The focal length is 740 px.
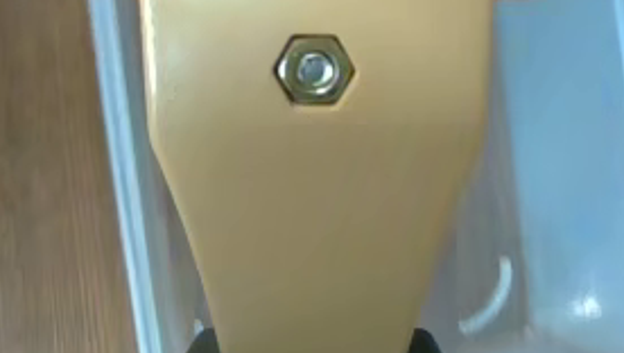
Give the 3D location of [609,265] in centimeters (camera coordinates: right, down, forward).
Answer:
(12.1, 3.6, 30.4)

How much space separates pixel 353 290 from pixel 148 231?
0.244 m

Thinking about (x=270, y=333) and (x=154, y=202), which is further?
(x=154, y=202)

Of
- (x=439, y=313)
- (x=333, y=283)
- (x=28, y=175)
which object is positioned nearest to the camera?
(x=333, y=283)

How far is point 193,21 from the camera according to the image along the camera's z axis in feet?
0.217

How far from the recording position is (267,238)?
74mm

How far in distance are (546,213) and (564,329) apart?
5.2 cm

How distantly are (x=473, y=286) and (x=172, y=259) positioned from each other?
13.9cm

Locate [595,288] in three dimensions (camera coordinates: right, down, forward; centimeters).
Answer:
(11.9, 4.6, 31.5)

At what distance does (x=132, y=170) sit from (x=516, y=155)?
177mm

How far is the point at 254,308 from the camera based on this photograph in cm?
7.8

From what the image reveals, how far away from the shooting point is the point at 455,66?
6.7 cm

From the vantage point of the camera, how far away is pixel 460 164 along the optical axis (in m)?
0.071

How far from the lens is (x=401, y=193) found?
0.072 m

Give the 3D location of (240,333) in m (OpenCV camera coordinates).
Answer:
(-0.007, 0.016, 0.079)

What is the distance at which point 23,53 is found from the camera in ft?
0.957

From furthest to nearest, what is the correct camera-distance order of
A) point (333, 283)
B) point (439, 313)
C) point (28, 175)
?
point (439, 313) → point (28, 175) → point (333, 283)

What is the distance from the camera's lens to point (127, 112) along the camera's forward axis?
0.994 feet

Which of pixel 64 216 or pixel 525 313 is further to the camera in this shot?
pixel 525 313

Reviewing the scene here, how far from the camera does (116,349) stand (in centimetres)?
31.0

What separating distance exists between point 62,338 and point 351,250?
0.851ft
